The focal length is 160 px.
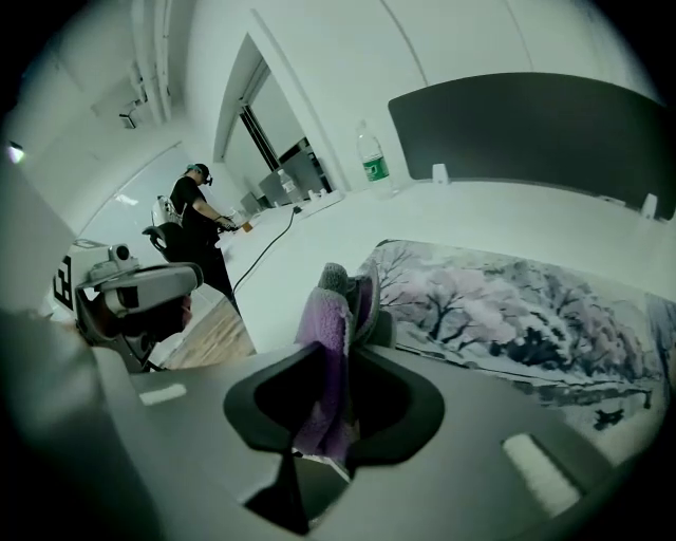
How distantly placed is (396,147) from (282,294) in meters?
0.59

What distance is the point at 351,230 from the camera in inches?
15.04

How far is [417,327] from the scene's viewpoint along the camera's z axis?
6.16 inches

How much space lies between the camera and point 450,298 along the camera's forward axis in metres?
0.16

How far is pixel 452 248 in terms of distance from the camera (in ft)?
0.69

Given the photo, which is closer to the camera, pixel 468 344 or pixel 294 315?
pixel 468 344

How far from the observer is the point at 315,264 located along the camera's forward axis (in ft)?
1.11

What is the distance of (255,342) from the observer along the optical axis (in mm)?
237

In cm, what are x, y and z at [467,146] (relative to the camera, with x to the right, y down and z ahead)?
(30.8, -28.0, 26.3)

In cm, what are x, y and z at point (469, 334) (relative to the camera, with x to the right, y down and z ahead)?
(13.0, 7.0, 12.4)

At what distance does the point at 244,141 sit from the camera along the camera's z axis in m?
1.23

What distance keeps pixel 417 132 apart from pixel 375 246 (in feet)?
1.10

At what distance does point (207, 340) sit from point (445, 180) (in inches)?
104.76

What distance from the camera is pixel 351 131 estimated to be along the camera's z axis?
0.53 metres

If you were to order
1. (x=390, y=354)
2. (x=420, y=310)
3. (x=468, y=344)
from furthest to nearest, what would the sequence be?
(x=420, y=310) > (x=468, y=344) > (x=390, y=354)

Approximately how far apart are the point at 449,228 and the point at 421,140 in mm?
276

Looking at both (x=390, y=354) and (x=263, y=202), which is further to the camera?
(x=263, y=202)

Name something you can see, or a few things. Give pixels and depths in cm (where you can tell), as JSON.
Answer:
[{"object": "person", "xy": [195, 217]}, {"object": "dark divider panel", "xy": [528, 117]}, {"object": "cloth", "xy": [325, 350], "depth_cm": 9.6}]
